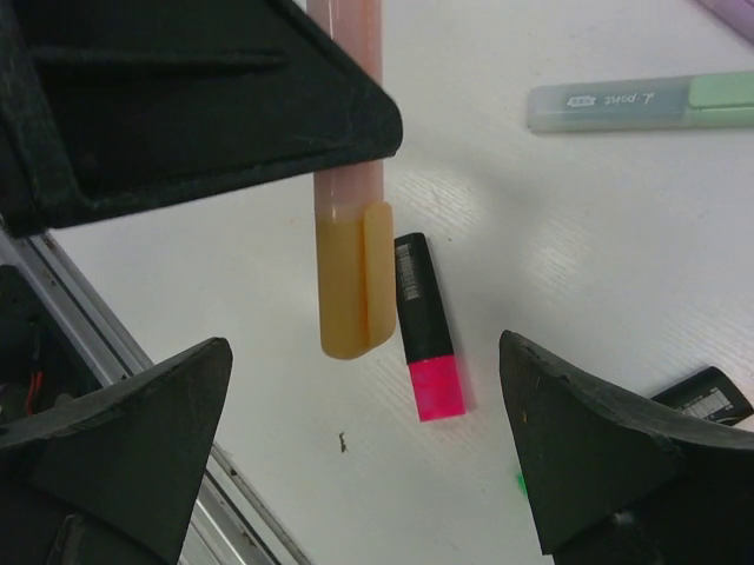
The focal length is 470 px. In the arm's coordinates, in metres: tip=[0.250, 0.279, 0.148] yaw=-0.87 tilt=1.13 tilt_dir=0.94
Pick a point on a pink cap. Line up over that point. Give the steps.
Pink cap: pixel (438, 390)
Spot straight below the gripper: (362, 345)
Gap right in the image: about -0.013 m, ignoring height (the point only appears right of the landing spot because of the viewpoint)
Gap up in the image: about -0.017 m
Image right, in the arm's axes = (cos(yaw), sin(yaw)) = (cos(-0.87), sin(-0.87)) = (0.645, -0.764)
Image up, in the arm's axes = (-sin(yaw), cos(yaw)) = (0.764, 0.645)
Move = gap right * image right + gap up * image up = -0.013 * (0.645, -0.764) + (-0.017) * (0.764, 0.645) = (-0.021, -0.001) m
New position = tip + move = (0.250, 0.279) + (-0.021, -0.001) = (0.229, 0.278) m
Distance to move = sqrt((-0.021)^2 + (-0.001)^2) = 0.021 m
Lined up before the move (within 0.02 m)? 0.021 >= 0.02, so no
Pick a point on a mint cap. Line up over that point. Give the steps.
Mint cap: pixel (723, 99)
Spot straight below the gripper: (362, 345)
Gap right in the image: about 0.128 m
Gap up in the image: about 0.109 m
Image right, in the arm's axes = (cos(yaw), sin(yaw)) = (cos(-0.87), sin(-0.87)) = (0.645, -0.764)
Image up, in the arm's axes = (-sin(yaw), cos(yaw)) = (0.764, 0.645)
Move = gap right * image right + gap up * image up = 0.128 * (0.645, -0.764) + 0.109 * (0.764, 0.645) = (0.166, -0.027) m
New position = tip + move = (0.250, 0.279) + (0.166, -0.027) = (0.416, 0.252) m
Distance to move = sqrt(0.166^2 + (-0.027)^2) = 0.168 m
Lined up before the move (within 0.02 m)? 0.168 >= 0.02, so no
